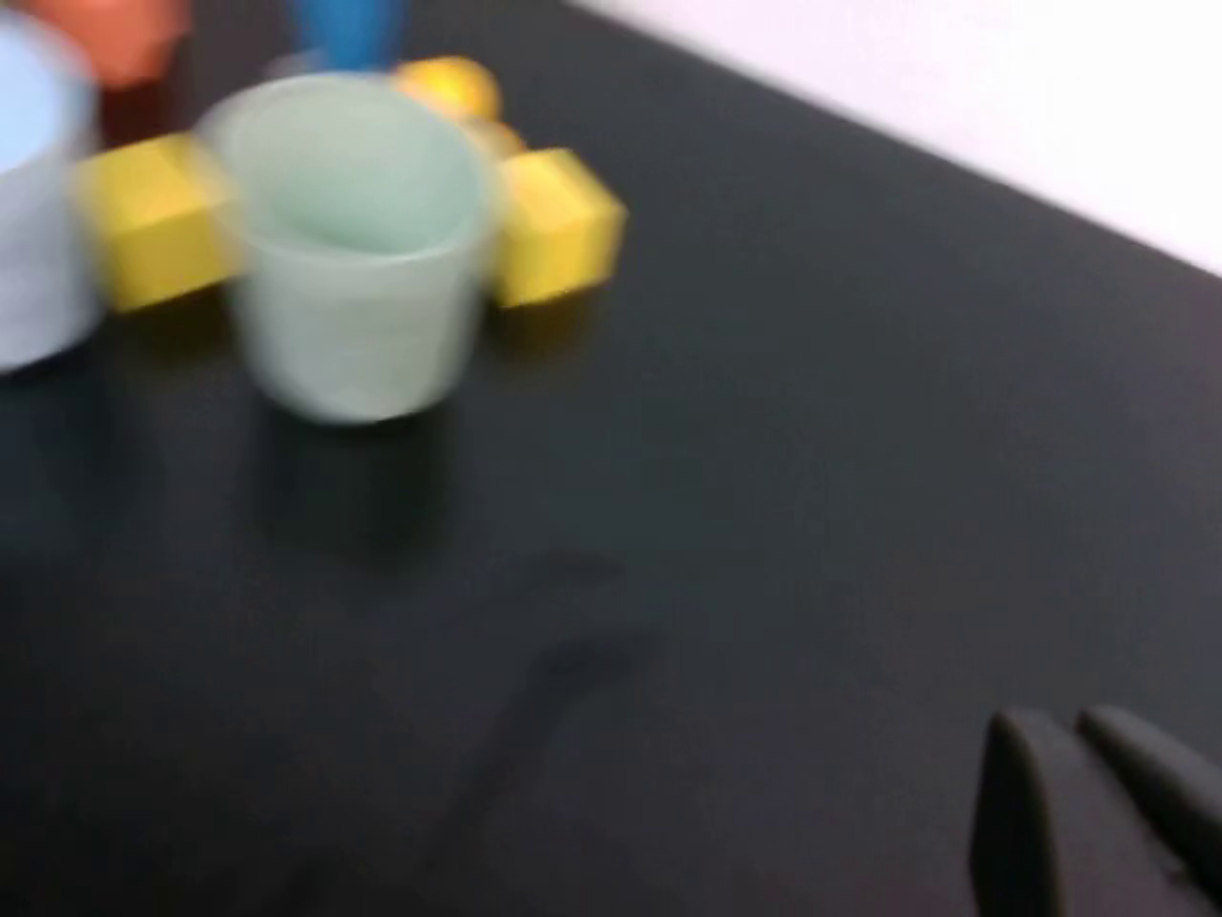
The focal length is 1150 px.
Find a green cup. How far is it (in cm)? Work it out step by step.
Position in the image: (363, 201)
Edge pixels: (331, 74), (397, 416)
Apparent size = √((397 − 331)² + (416 − 74)²) = 348 px
Physical size ≈ 10.9 cm
Distance = focal length × physical size ÷ apparent size = 1150 × 10.9 ÷ 348 = 36.0 cm
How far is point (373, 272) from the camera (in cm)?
32.8
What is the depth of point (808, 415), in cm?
43.5
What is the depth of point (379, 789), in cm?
31.7
